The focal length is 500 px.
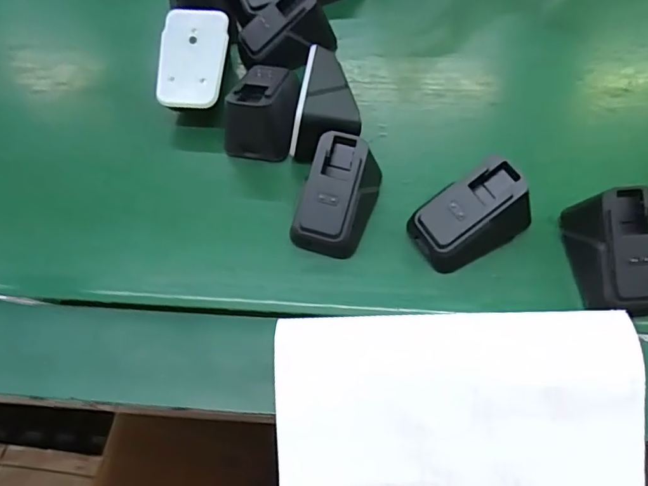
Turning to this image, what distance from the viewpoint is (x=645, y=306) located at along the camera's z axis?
0.870ft

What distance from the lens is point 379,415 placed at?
0.242m

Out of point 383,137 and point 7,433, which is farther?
point 7,433

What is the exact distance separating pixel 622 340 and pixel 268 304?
0.184 meters

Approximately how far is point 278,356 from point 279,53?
0.750ft

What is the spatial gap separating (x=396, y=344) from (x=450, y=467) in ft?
0.204

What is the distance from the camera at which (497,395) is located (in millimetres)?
237

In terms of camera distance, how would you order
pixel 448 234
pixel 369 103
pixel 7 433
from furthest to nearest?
1. pixel 7 433
2. pixel 369 103
3. pixel 448 234

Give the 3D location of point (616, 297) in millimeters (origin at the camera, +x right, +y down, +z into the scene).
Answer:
(155, 29, 260)

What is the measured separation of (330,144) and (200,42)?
12.8 centimetres

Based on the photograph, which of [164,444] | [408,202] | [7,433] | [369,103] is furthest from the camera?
[7,433]

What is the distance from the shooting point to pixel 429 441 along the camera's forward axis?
9.34 inches

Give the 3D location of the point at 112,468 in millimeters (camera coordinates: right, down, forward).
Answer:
(-217, 232, 522)

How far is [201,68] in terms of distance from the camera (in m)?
0.339

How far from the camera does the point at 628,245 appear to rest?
259 mm

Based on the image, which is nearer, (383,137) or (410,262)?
(410,262)

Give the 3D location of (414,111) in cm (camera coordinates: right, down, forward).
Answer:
(6.3, -9.2, 34.9)

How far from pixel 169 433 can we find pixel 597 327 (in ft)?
1.536

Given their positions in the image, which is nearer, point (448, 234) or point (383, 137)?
point (448, 234)

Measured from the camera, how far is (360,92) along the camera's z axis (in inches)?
14.09

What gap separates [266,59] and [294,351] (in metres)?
0.222

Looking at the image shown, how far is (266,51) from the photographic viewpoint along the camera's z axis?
14.12 inches

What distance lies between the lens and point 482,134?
0.340 metres
